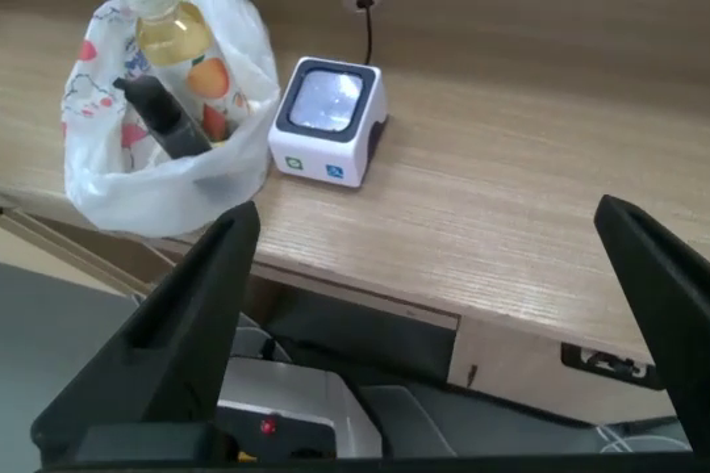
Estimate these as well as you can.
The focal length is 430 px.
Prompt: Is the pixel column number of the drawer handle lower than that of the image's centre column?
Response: No

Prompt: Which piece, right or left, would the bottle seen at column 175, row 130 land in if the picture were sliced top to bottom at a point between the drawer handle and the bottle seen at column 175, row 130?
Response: Left

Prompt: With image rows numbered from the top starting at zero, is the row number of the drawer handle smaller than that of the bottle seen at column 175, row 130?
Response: No

